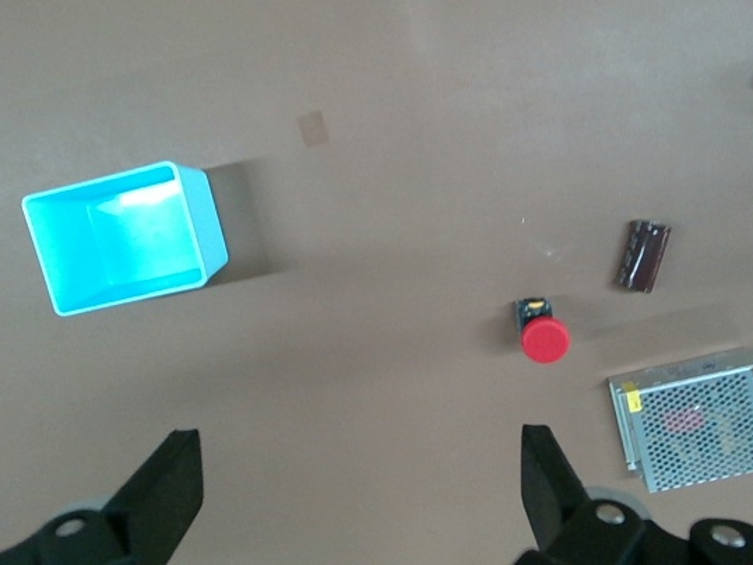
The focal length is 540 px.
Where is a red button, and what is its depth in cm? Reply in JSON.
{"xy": [544, 334], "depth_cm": 43.6}
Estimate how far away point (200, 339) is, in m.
0.54
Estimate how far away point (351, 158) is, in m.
0.50
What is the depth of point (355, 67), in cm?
49.1
